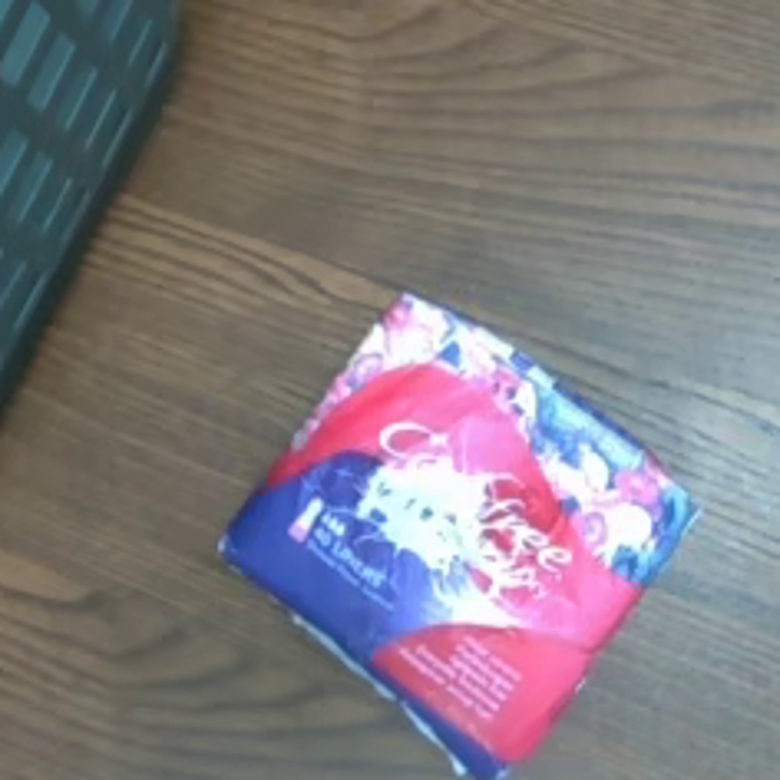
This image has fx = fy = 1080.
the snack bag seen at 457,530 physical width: 13.0 cm.
